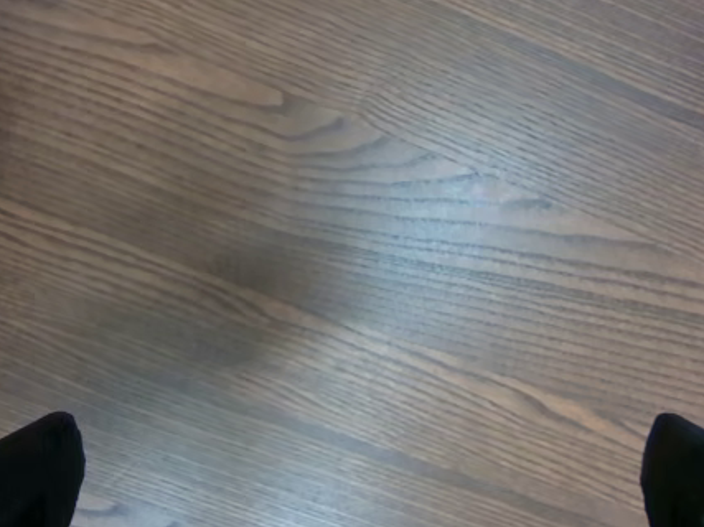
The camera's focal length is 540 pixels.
- the spot at pixel (535, 410) or the spot at pixel (665, 470) in front: The spot at pixel (665, 470).
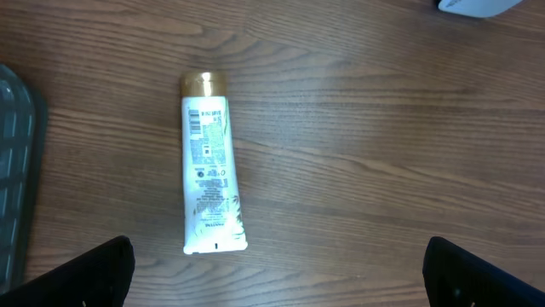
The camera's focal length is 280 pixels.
- the spot at pixel (123, 106) or the spot at pixel (377, 134) in front: The spot at pixel (123, 106).
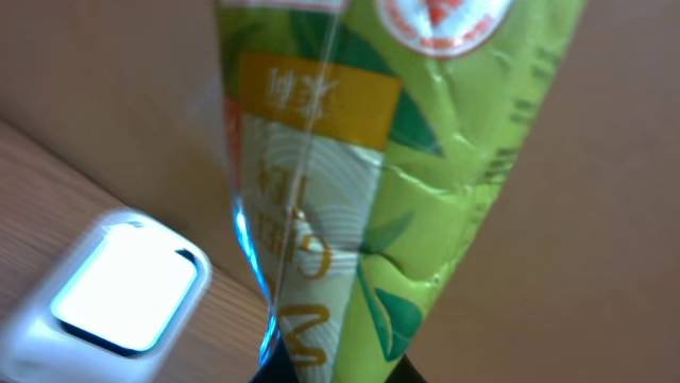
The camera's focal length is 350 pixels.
- the spot at pixel (57, 182) or the spot at pixel (607, 167) in front: The spot at pixel (607, 167).
